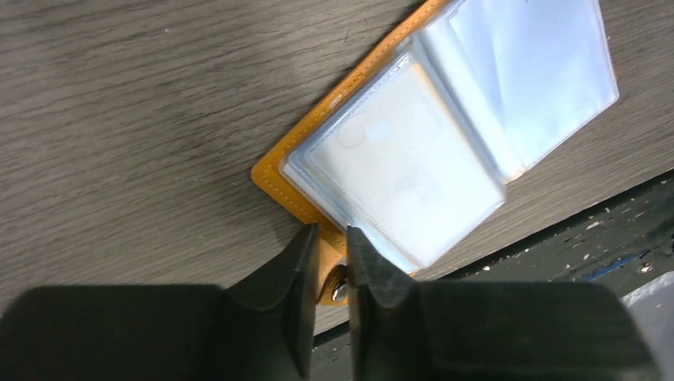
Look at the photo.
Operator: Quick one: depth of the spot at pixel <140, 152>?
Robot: approx. 0.116 m
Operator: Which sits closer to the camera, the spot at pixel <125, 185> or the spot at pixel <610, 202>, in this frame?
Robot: the spot at pixel <125, 185>
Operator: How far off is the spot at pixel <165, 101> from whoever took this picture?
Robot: approx. 0.113 m
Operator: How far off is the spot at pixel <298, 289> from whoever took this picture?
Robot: approx. 0.081 m
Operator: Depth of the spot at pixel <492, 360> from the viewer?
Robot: approx. 0.030 m
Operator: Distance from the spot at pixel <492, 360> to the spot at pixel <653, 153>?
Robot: approx. 0.277 m
